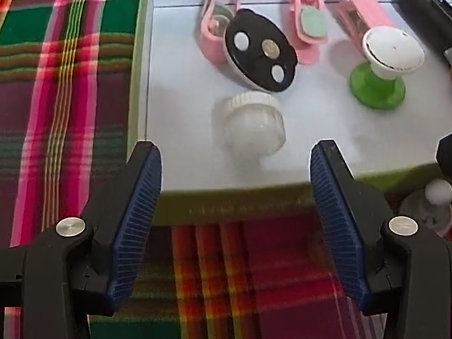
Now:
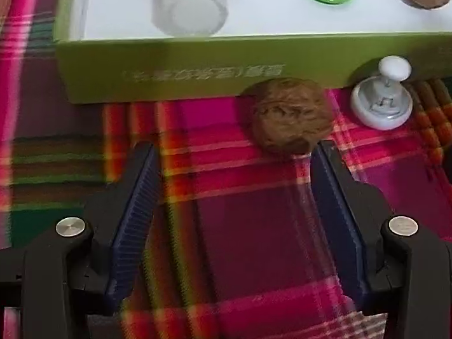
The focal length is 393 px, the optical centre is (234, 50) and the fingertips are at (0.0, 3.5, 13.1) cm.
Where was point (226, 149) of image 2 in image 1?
[283, 268]
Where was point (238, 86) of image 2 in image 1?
[295, 210]
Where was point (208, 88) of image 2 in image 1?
[268, 214]
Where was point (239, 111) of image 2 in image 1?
[295, 232]
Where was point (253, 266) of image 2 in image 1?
out of view
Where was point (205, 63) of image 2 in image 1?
[267, 197]
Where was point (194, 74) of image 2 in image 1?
[257, 206]
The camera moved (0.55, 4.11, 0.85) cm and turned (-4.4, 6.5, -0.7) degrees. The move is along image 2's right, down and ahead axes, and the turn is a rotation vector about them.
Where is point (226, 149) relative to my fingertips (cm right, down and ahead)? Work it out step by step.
Same point in image 1: (283, 268)
Lens distortion: too large to triangulate
Depth: about 14.1 cm
Right of the camera = (x - centre x) * depth / focal length = (226 - 234) * 14.1 / 393 = -0.3 cm
Down from the camera = (y - centre y) * depth / focal length = (149 - 50) * 14.1 / 393 = 3.6 cm
Offset = (right, down, depth) - fingertips = (-0.3, 3.6, 14.1) - (0.0, 3.5, 13.1) = (-0.3, 0.1, 1.0) cm
Between the fingers? maybe
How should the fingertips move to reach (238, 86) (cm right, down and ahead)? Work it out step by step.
Same point in image 1: (295, 210)
Lens distortion: too large to triangulate
Depth: about 14.9 cm
Right of the camera = (x - centre x) * depth / focal length = (238 - 234) * 14.9 / 393 = 0.2 cm
Down from the camera = (y - centre y) * depth / focal length = (86 - 50) * 14.9 / 393 = 1.4 cm
Offset = (right, down, depth) - fingertips = (0.2, 1.4, 14.9) - (0.0, 3.5, 13.1) = (0.2, -2.1, 1.8) cm
Between the fingers? no
